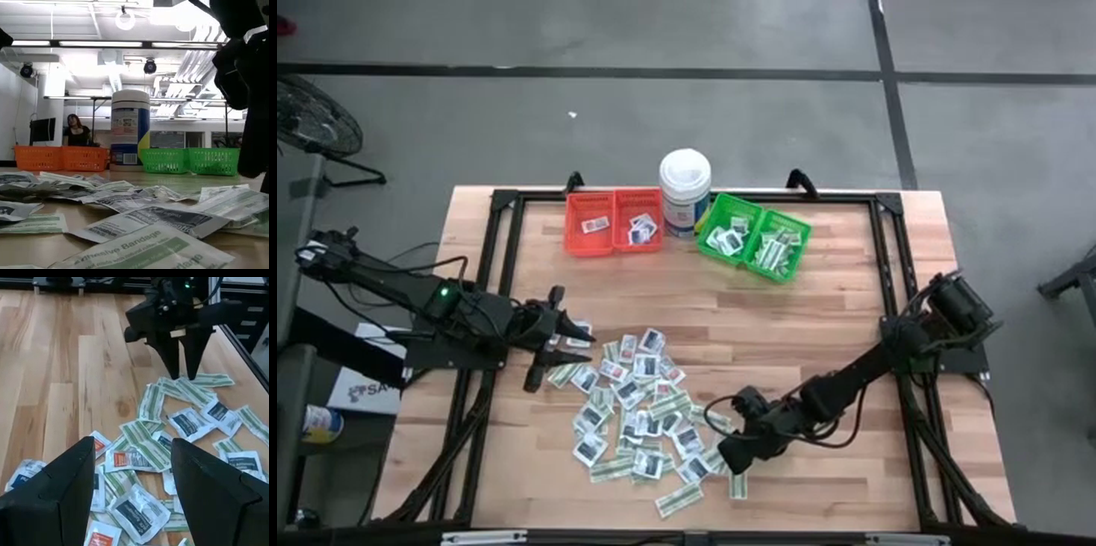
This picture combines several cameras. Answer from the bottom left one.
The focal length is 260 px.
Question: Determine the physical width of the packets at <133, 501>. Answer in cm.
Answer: About 4.7cm.

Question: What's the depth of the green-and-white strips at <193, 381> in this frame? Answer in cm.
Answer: About 44.2cm.

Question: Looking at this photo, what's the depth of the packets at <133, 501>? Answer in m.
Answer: About 0.284m.

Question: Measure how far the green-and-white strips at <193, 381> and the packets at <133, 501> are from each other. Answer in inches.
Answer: About 9.6in.

